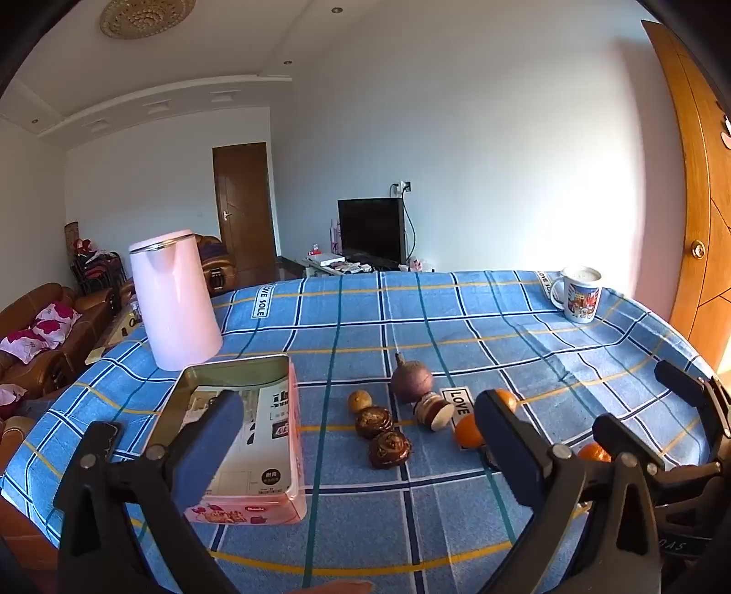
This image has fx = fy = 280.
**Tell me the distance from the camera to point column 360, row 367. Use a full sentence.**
In camera coordinates, point column 360, row 367 has a depth of 0.38 metres.

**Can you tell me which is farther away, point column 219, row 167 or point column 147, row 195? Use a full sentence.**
Looking at point column 219, row 167 and point column 147, row 195, the one further back is point column 219, row 167.

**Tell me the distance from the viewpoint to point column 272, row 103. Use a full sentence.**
The camera is separated from point column 272, row 103 by 3.41 metres.

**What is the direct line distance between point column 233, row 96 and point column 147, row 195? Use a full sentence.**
distance from point column 233, row 96 to point column 147, row 195 is roughly 1.91 metres

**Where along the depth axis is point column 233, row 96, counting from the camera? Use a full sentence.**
The distance between the lens and point column 233, row 96 is 2.83 metres.

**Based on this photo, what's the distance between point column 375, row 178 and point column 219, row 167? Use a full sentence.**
Between point column 375, row 178 and point column 219, row 167, the distance is 2.99 metres.

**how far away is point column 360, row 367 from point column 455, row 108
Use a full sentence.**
Measured point to point, point column 455, row 108 and point column 360, row 367 are 1.59 metres apart.

